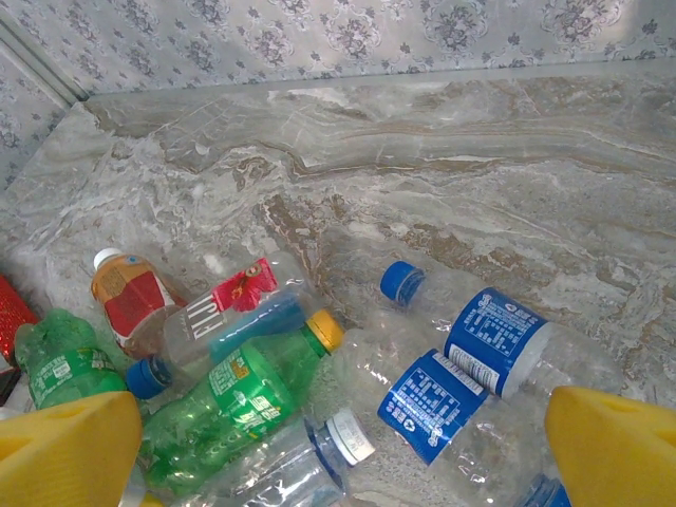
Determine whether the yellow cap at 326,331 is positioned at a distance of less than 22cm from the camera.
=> Nope
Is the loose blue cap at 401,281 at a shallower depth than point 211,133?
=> Yep
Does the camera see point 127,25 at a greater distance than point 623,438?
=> Yep
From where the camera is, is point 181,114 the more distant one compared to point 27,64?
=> Nope
